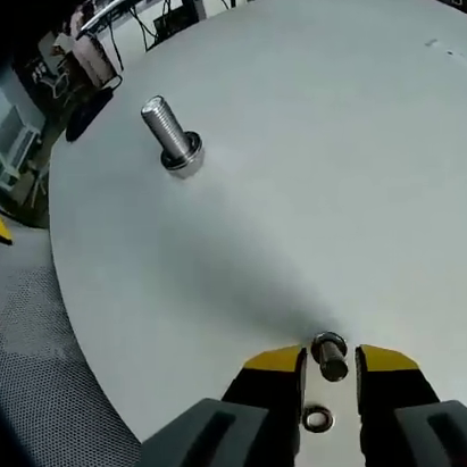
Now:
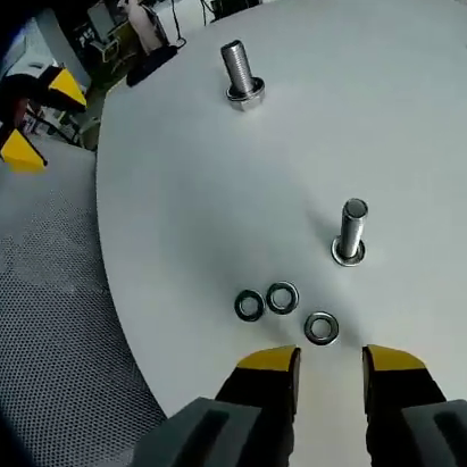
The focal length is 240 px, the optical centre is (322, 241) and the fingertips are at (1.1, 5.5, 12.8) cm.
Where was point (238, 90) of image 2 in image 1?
[172, 155]
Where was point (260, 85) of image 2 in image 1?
[198, 143]
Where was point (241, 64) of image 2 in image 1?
[169, 125]
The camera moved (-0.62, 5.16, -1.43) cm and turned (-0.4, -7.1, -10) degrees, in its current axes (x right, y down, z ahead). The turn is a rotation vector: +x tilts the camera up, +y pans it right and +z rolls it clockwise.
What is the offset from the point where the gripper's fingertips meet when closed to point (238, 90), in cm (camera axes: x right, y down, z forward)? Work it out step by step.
Match in image 1: (172, 155)
Lens distortion: too large to triangulate
Estimated depth: about 17.3 cm
Right of the camera: about -7.5 cm
Down from the camera: about -13.5 cm
Offset = (right, down, depth) - fingertips = (-7.5, -13.5, 17.3) - (1.1, 5.5, 12.8) = (-8.6, -19.0, 4.5) cm
Between the fingers? no
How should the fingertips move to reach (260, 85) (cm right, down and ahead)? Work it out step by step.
Match in image 1: (198, 143)
Lens distortion: too large to triangulate
Estimated depth: about 17.8 cm
Right of the camera: about -5.5 cm
Down from the camera: about -14.1 cm
Offset = (right, down, depth) - fingertips = (-5.5, -14.1, 17.8) - (1.1, 5.5, 12.8) = (-6.6, -19.6, 5.0) cm
Between the fingers? no
